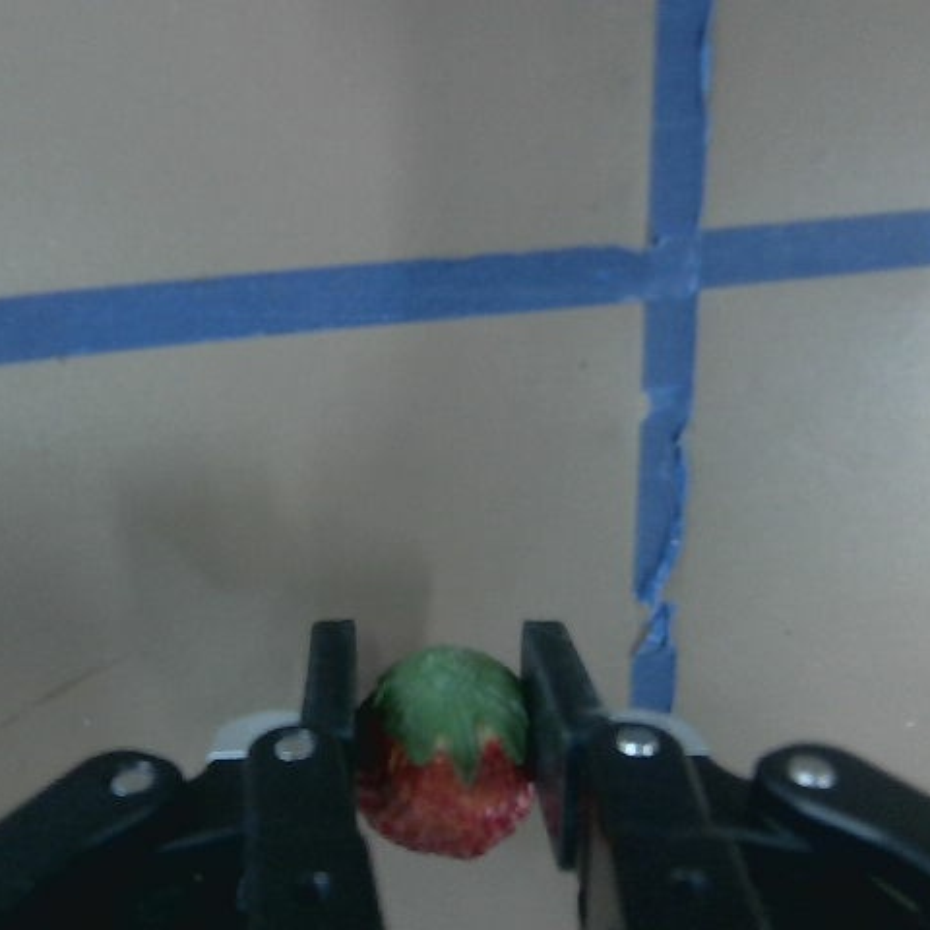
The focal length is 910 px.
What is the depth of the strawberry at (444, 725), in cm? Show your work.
Physical span ~ 3.0 cm
Edge pixels: (444, 648), (444, 855)
Span in pixels = 855 - 648 = 207 px
Distance from the camera = focal length * physical span / span in pixels = 910 * 3.0 / 207 = 13.2 cm
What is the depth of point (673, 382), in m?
0.16
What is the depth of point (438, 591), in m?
0.16
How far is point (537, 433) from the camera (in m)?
0.16
